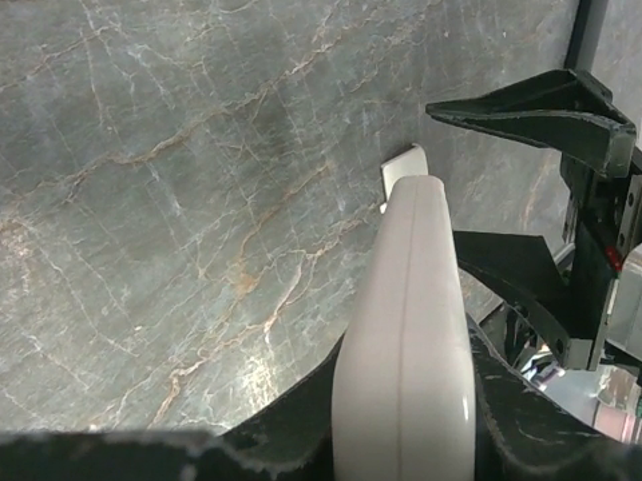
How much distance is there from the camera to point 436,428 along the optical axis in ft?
0.225

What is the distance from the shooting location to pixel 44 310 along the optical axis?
7.84 inches

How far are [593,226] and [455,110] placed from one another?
0.297 ft

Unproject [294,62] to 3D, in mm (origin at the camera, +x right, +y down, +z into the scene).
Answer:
(-10, -74, 247)

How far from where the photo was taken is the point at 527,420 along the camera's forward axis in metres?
0.074

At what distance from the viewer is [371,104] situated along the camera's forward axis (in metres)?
0.289

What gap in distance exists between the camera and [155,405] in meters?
0.240

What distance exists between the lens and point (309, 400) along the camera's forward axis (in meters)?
0.089

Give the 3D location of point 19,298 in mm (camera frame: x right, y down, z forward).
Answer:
(-90, 18, 193)

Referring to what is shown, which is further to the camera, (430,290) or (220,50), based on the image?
(220,50)

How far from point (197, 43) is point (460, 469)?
0.185 metres

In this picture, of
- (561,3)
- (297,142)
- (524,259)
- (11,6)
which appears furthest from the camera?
(561,3)

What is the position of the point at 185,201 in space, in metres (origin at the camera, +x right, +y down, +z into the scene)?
(-0.049, -0.015, 0.226)

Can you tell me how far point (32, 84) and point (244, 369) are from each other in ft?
0.472

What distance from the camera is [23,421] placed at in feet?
0.668

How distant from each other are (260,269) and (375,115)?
0.098 metres

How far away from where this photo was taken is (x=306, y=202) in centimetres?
27.3

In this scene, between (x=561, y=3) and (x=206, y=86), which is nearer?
(x=206, y=86)

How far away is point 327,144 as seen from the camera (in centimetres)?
27.3

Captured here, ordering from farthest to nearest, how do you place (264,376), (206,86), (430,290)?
1. (264,376)
2. (206,86)
3. (430,290)

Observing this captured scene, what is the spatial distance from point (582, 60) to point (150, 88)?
38.2cm

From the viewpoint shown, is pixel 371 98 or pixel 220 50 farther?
pixel 371 98

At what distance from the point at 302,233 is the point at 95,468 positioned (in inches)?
9.51
